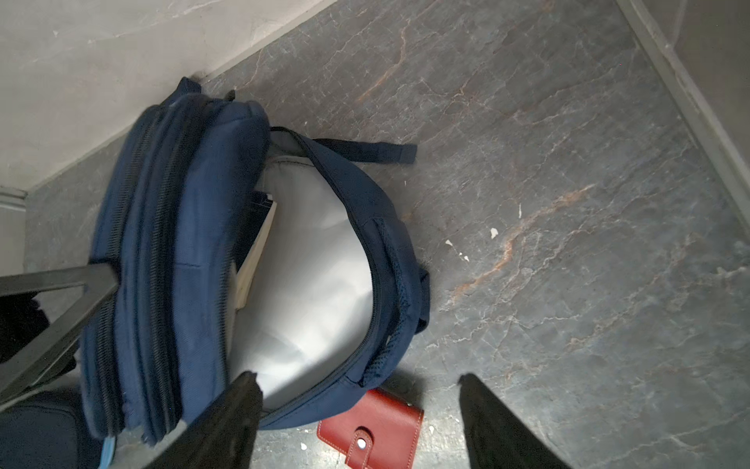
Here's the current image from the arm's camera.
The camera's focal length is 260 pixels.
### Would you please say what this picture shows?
It shows an open navy blue bag with a pale lining lying on a grey marbled floor, with a red snap-fastened case next to it.

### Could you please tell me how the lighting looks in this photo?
The lighting is soft and rather dim, with no harsh glare on the floor.

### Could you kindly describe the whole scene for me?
A navy blue bag lies open on a grey floor with reddish-brown veins, showing its pale inner lining, and a red case with a snap strap sits at its edge. A few small white bits are scattered on the floor, and a pale wall runs along the upper left. Dark gripper parts are visible at the left and bottom edges of the view.

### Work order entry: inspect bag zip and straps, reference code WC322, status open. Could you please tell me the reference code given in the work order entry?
The reference code is WC322.

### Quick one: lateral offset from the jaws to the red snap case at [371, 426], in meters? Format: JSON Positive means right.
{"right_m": 0.006}

